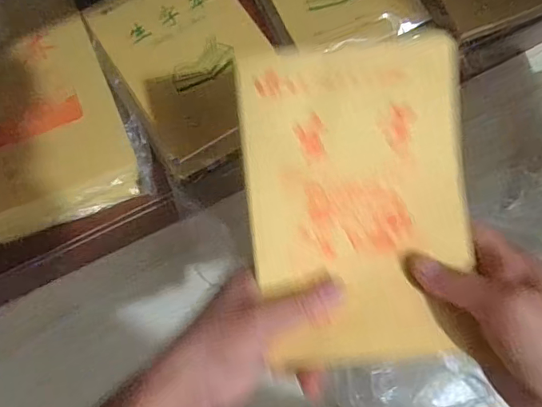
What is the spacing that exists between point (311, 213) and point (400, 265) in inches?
2.51

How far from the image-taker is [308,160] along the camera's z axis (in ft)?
0.993

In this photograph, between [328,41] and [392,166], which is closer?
[392,166]

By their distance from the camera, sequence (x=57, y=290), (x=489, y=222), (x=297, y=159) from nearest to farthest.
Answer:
(x=297, y=159) → (x=489, y=222) → (x=57, y=290)

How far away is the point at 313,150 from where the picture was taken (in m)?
0.303

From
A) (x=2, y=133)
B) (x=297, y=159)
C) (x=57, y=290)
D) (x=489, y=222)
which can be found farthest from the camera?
(x=57, y=290)

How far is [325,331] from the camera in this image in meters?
0.310

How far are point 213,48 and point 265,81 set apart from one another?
188 mm

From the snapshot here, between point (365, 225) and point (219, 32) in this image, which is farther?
point (219, 32)

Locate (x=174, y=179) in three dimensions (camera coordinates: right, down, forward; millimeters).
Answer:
(-86, -21, 437)

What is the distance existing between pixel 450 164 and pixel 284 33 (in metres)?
0.240

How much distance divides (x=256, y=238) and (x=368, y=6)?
0.301 m

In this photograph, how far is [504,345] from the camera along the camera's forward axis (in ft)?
0.893

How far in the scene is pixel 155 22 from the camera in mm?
460

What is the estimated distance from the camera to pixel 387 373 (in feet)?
1.239

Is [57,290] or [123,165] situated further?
[57,290]

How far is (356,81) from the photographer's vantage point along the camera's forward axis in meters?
0.302

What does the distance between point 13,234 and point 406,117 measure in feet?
1.066

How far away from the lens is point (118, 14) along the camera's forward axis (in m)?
0.457

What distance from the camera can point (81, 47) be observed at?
1.410 feet

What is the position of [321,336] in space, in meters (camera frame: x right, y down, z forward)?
(0.031, 0.082, 0.309)

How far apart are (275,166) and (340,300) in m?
0.092

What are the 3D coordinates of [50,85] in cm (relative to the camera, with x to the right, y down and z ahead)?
(-18.8, -10.0, 41.5)
